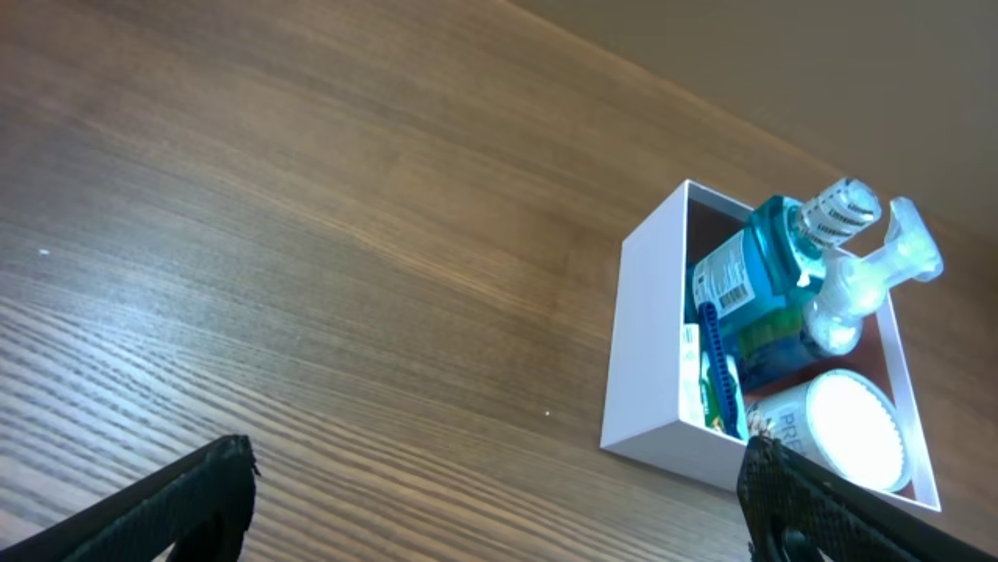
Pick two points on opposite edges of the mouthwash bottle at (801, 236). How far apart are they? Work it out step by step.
Physical size ~ 12.0 cm
Edges: (719, 311), (862, 182)
Size in pixels = sqrt((862 - 719)**2 + (311 - 182)**2) = 193 px
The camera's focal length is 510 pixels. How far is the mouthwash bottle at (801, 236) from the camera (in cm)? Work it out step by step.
Depth = focal length * physical size / size in pixels = 510 * 12.0 / 193 = 31.7 cm
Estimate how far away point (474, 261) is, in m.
0.397
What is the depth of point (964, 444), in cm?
48.0
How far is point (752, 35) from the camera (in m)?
0.539
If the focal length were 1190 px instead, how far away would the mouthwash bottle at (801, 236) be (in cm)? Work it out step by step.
Depth = focal length * physical size / size in pixels = 1190 * 12.0 / 193 = 74.0 cm
